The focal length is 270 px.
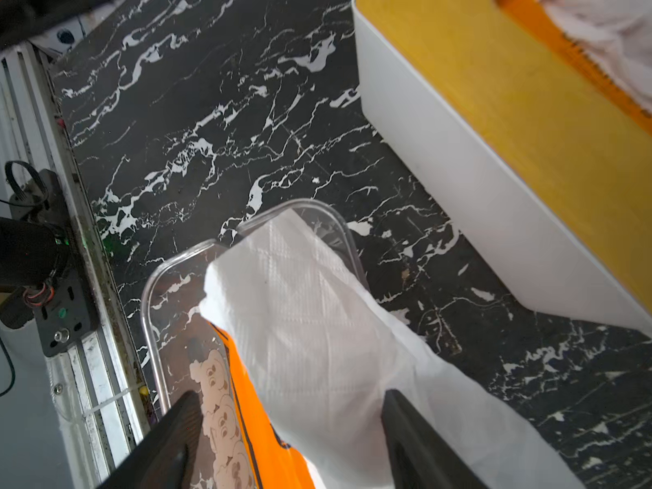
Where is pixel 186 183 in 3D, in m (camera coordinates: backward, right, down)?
(-0.266, -0.144, -0.058)

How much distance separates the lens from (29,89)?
32.5cm

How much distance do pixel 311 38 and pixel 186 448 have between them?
12.36 inches

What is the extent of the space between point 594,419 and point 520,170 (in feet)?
0.562

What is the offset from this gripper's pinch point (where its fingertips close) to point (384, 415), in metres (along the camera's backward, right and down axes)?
(-0.002, 0.031, 0.003)

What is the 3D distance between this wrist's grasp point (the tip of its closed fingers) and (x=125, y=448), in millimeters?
259

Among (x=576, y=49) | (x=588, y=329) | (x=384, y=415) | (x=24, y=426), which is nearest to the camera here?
(x=384, y=415)

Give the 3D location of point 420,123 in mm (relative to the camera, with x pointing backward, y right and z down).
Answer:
(-173, 55, -67)

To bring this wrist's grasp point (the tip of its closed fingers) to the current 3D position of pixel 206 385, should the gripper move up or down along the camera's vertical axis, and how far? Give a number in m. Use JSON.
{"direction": "down", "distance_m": 0.032}

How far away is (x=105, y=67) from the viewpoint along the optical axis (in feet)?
1.012

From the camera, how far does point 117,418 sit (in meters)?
0.239

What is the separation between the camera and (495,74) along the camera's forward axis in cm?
14.3

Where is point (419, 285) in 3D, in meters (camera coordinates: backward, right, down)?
(-0.223, 0.071, 0.030)

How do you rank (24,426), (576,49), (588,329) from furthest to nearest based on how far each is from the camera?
(24,426) > (588,329) > (576,49)

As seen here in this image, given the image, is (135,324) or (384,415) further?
(135,324)

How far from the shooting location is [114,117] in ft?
0.967

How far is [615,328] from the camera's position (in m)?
0.203

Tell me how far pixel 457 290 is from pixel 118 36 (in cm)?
45.7

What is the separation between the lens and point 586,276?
0.133 metres

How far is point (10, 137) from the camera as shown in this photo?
0.317 m

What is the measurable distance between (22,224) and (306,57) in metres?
0.322

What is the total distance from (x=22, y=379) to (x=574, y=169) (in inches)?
19.03

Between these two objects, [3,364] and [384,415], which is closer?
[384,415]

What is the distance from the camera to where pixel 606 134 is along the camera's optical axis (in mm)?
133

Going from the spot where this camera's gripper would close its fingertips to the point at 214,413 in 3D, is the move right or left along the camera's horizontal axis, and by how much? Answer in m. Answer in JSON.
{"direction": "left", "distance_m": 0.058}

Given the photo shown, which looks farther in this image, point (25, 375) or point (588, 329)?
point (25, 375)

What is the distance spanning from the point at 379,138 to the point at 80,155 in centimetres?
34.2
